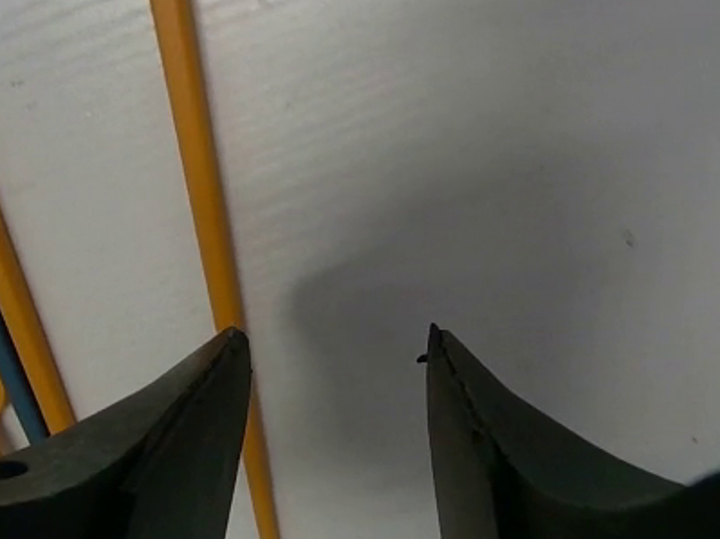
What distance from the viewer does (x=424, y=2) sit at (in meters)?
0.14

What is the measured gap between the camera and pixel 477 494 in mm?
85

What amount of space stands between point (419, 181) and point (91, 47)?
0.08 meters

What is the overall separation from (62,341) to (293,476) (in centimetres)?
7.0

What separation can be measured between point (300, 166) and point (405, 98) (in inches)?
1.08

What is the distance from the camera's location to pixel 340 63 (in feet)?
0.48

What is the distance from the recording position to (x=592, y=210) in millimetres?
156

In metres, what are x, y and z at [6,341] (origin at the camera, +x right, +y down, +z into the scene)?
(-0.089, 0.018, 0.179)

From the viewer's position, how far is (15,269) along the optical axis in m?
0.17

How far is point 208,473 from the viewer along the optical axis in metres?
0.11

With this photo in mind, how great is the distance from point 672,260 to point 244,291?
0.326ft

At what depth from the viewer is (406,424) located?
0.598 ft

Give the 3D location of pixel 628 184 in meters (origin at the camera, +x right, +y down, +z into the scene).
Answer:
(0.058, -0.018, 0.153)

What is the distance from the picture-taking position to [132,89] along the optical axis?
153 mm

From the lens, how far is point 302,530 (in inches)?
7.86

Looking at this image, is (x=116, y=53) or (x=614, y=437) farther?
(x=614, y=437)

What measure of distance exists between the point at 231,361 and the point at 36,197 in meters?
0.07

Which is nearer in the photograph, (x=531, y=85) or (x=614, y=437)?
(x=531, y=85)

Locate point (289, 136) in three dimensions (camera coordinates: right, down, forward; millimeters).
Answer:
(-15, -29, 155)

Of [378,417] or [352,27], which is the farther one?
[378,417]
